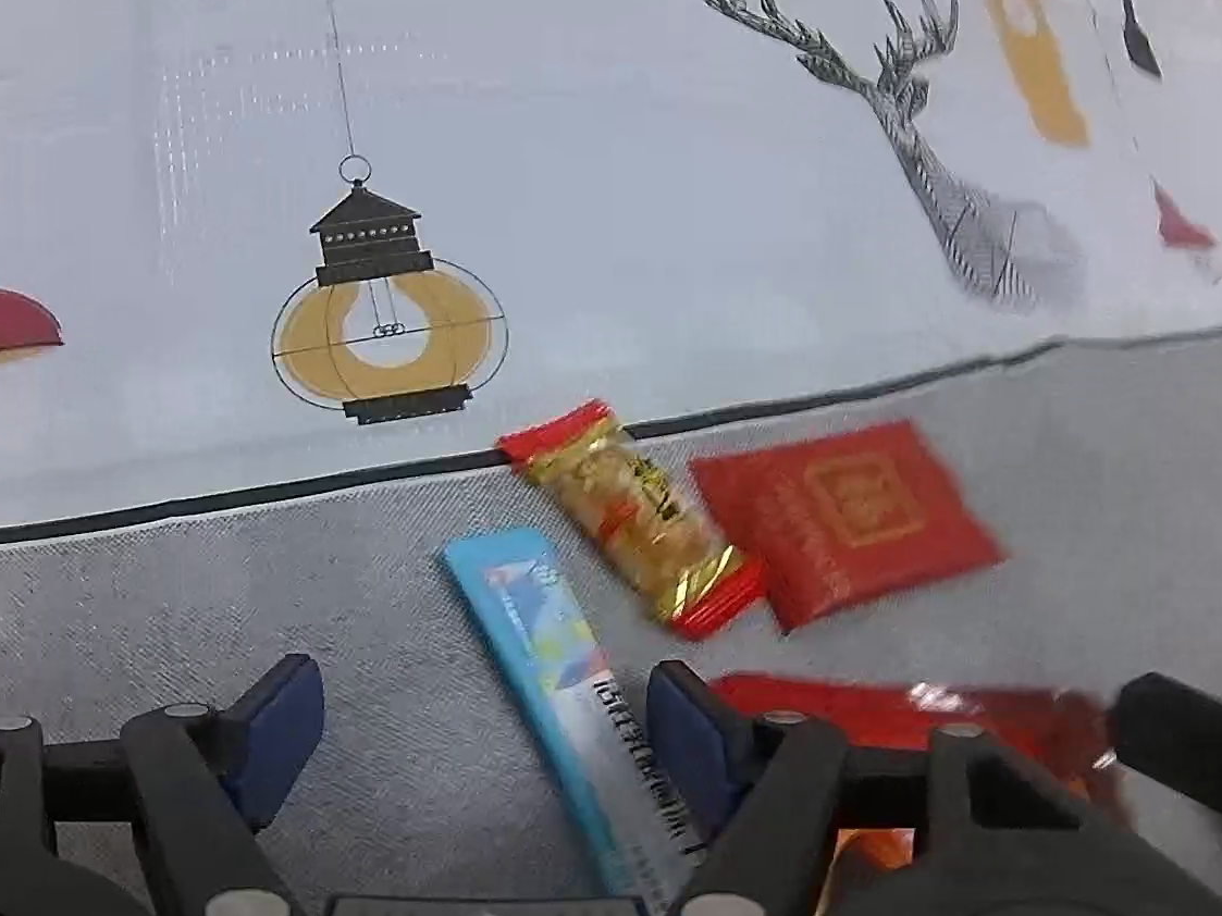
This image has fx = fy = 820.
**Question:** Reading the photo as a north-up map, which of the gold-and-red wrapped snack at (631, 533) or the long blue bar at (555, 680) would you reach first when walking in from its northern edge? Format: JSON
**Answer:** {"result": "the gold-and-red wrapped snack"}

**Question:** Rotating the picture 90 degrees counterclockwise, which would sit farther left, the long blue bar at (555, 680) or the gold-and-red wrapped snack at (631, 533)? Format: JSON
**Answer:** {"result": "the gold-and-red wrapped snack"}

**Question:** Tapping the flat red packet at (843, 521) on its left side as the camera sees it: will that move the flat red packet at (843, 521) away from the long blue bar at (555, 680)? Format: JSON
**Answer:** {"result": "yes"}

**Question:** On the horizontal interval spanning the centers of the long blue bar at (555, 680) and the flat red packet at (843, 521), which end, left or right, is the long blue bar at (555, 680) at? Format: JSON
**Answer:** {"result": "left"}

